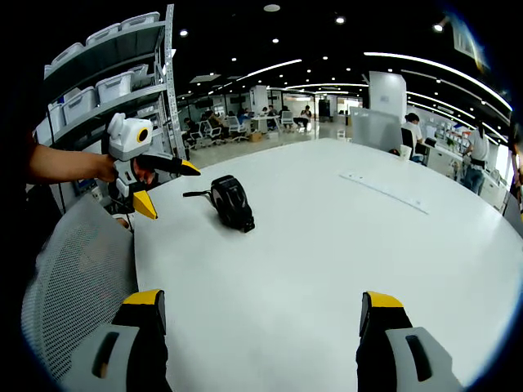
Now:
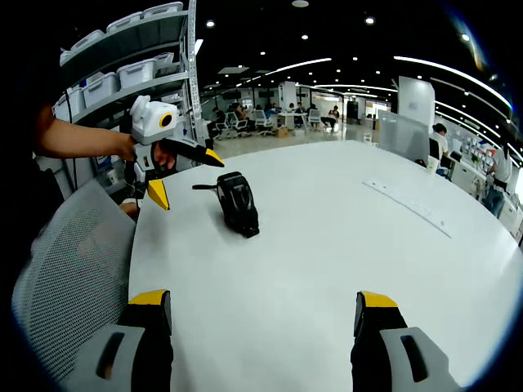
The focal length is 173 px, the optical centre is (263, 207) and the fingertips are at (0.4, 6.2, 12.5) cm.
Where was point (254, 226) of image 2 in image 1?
[250, 221]
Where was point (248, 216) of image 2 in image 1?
[243, 212]
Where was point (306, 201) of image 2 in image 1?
[291, 197]
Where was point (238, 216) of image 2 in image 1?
[235, 214]
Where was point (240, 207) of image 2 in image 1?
[236, 205]
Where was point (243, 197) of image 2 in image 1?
[239, 196]
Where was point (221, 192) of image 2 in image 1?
[216, 194]
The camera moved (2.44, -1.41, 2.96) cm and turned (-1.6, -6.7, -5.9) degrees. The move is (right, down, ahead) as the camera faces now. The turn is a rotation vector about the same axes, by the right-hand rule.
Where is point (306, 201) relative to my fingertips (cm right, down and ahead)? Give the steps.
In image 1: (291, 197)
Lens distortion: small
With the camera's turn undone = (291, 197) rotated by (1.6, 6.7, 5.9) degrees = (313, 196)
Parallax in x = 313 - 306 = 7 px, too small to triangulate
Depth by eye ~ 35.5 cm
Right of the camera = (x - centre x) * depth / focal length = (306 - 263) * 35.5 / 173 = 8.8 cm
Down from the camera = (y - centre y) * depth / focal length = (201 - 207) * 35.5 / 173 = -1.2 cm
From the fingertips = (right, down, depth) - fingertips = (8.8, -1.2, 35.5) - (0.4, 6.2, 12.5) = (8.4, -7.4, 23.0) cm
Would closing now pinch that exact spot? no
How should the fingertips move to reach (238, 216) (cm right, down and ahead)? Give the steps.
In image 1: (235, 214)
Lens distortion: small
With the camera's turn undone = (235, 214) rotated by (1.6, 6.7, 5.9) degrees = (255, 207)
Parallax in x = 255 - 238 = 17 px
Pixels from centre = 255 - 263 = -8 px
Depth = (focal length * move right - pixels from centre * move ahead) / parallax = (173 * 2.44 - (-8) * 2.96) / 17 = (422.12 - (-23.68)) / 17 = 445.8 / 17 = 26.2 cm
Right of the camera = (x - centre x) * depth / focal length = (238 - 263) * 26.2 / 173 = -3.8 cm
Down from the camera = (y - centre y) * depth / focal length = (216 - 207) * 26.2 / 173 = 1.4 cm
From the fingertips = (right, down, depth) - fingertips = (-3.8, 1.4, 26.2) - (0.4, 6.2, 12.5) = (-4.2, -4.8, 13.7) cm
Would closing now pinch that exact spot? no
